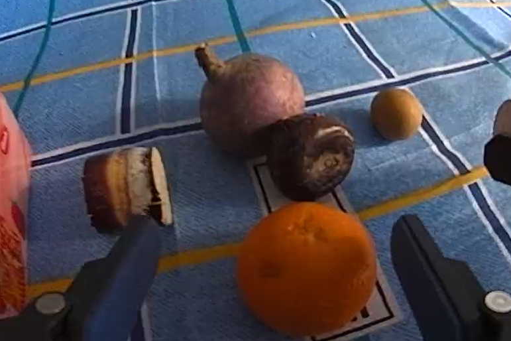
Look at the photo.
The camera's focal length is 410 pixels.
The width across the dull yellow-green fruit seen at column 394, row 110 works out to 0.026 meters.
The estimated depth of the dull yellow-green fruit seen at column 394, row 110 from the camera is 0.189 meters.
